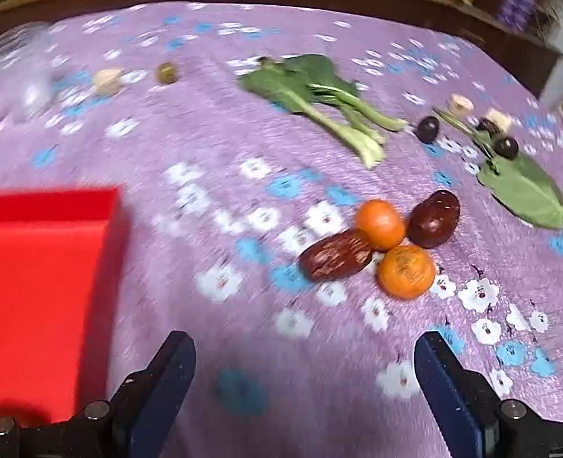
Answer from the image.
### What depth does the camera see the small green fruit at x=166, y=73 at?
The small green fruit at x=166, y=73 sits 332 mm from the camera.

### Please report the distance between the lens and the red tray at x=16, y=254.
From where the picture was taken, the red tray at x=16, y=254 is about 190 mm away.

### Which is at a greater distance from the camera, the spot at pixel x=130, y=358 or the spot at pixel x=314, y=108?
As for the spot at pixel x=130, y=358 and the spot at pixel x=314, y=108, the farther away is the spot at pixel x=314, y=108.

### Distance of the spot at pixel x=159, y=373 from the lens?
The camera sees the spot at pixel x=159, y=373 at a depth of 85 mm.

